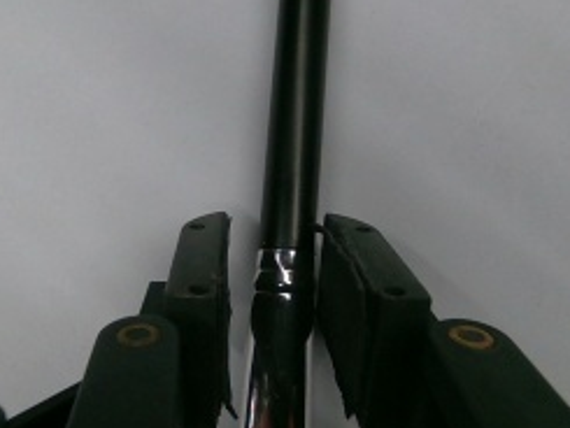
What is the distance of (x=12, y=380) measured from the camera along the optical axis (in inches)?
4.18

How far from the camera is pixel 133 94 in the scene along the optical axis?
119 millimetres

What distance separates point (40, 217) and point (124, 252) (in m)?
0.02

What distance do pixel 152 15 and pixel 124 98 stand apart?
0.02 meters

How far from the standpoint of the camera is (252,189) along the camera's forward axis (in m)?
0.12

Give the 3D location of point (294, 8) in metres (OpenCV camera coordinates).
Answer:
(0.001, -0.040, 0.100)

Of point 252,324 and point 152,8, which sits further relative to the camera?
point 152,8

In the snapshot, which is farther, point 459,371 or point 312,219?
point 312,219

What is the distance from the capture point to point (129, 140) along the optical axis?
0.12 metres

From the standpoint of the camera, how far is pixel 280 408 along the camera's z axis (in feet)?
0.27

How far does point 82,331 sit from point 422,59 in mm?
101

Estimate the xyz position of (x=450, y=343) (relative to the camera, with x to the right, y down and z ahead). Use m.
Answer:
(0.021, 0.017, 0.068)

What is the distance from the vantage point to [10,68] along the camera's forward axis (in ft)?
0.39

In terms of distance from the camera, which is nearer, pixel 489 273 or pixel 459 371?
pixel 459 371

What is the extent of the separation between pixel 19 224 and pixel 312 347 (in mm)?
73

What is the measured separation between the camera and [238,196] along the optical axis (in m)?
0.12

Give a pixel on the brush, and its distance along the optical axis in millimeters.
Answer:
[287,308], 88 millimeters

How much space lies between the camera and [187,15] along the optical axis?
123 millimetres
